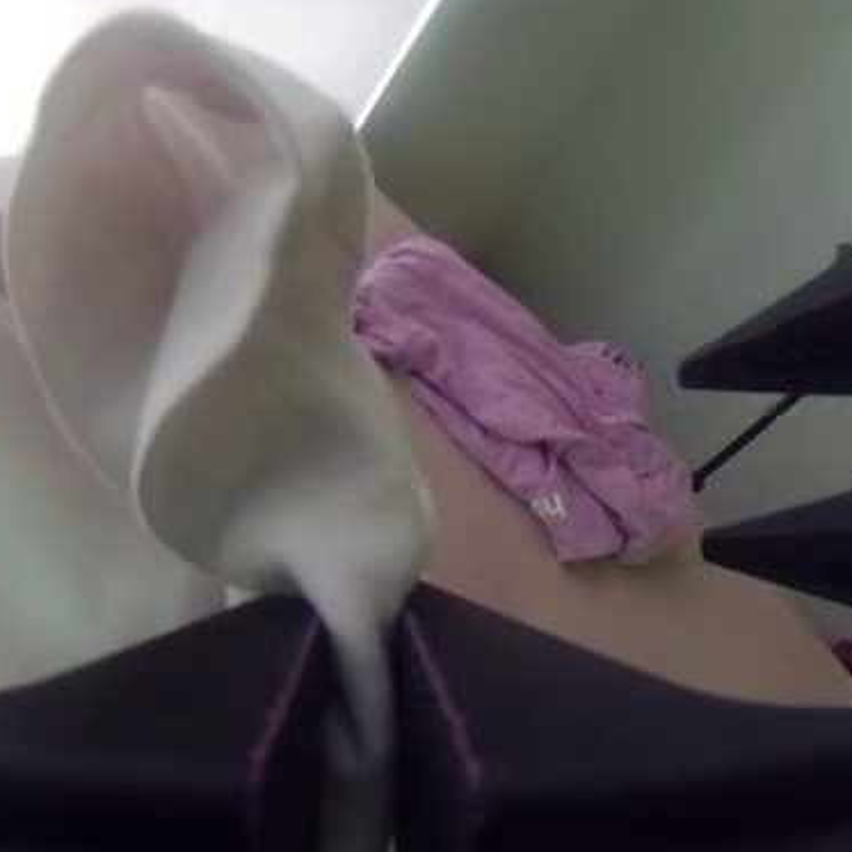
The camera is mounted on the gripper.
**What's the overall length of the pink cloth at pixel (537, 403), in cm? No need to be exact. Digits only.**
30

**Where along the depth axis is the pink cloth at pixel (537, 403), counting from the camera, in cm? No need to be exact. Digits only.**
53

